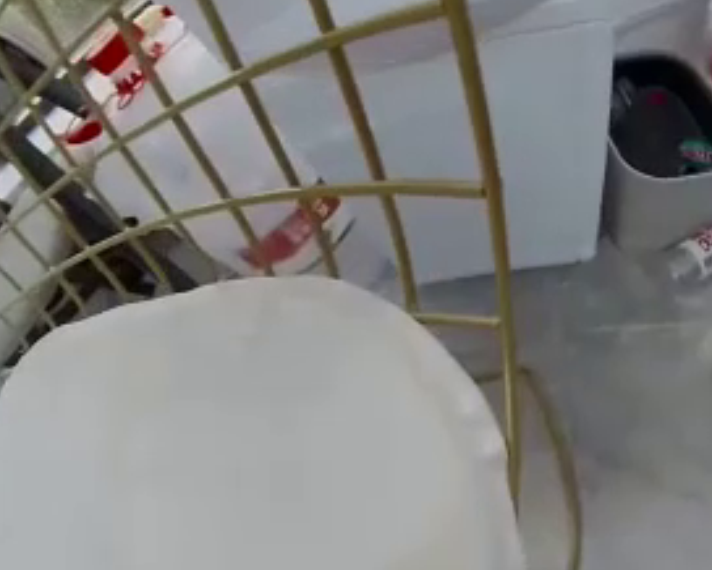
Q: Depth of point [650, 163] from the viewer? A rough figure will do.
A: 46 centimetres
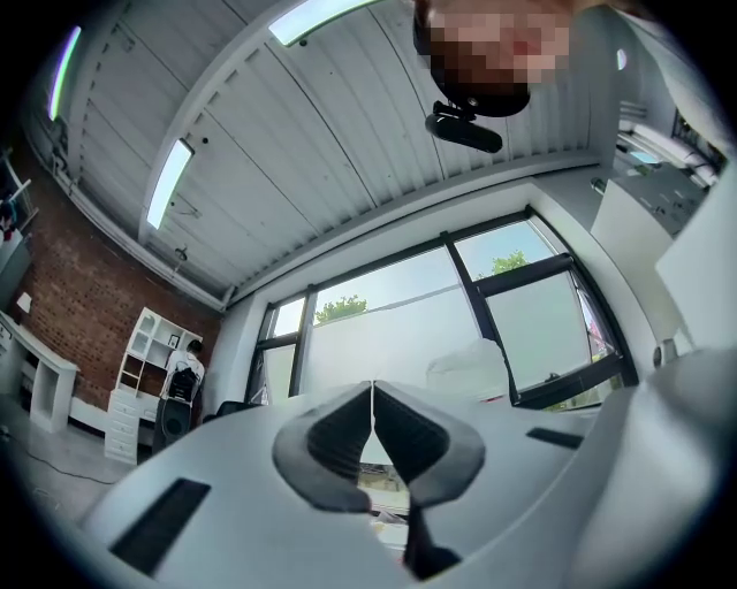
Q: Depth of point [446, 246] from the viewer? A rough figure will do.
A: 144 centimetres
